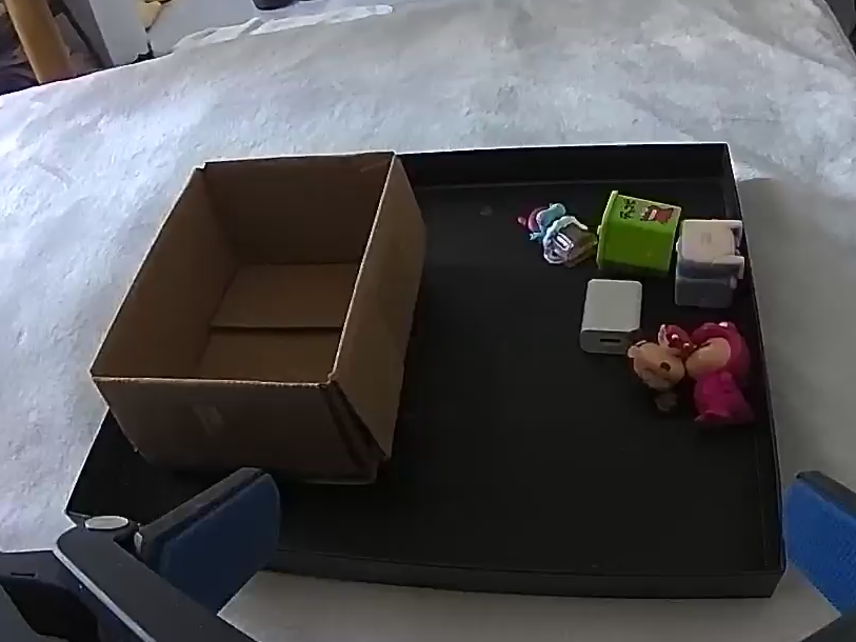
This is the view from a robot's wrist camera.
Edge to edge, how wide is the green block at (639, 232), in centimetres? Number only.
4.9
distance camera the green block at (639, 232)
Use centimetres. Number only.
48.7
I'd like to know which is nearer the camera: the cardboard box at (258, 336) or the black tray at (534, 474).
black tray
